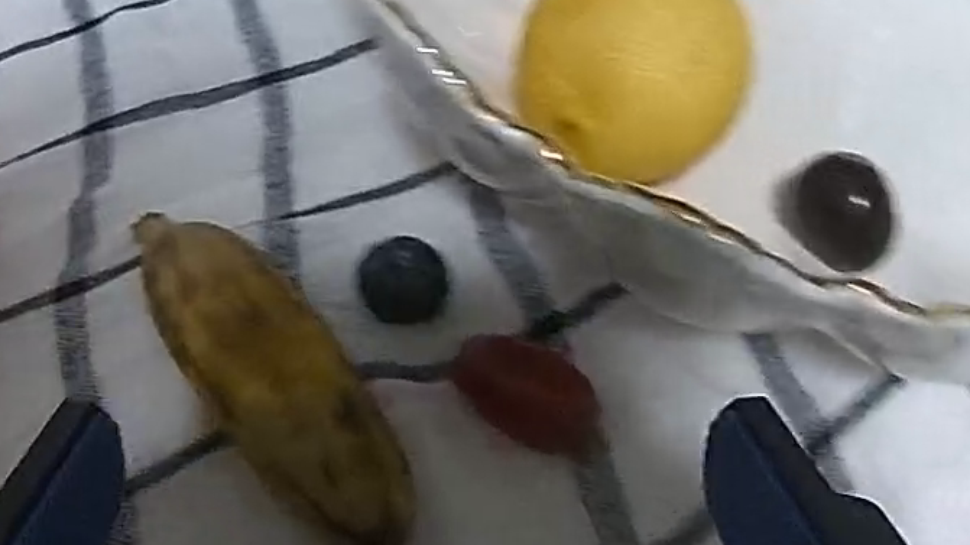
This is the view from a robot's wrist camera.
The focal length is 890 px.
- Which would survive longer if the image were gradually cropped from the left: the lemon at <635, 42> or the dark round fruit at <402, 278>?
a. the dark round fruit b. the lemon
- b
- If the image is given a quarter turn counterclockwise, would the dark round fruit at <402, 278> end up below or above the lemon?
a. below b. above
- a
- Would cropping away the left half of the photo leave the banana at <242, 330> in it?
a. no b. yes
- a
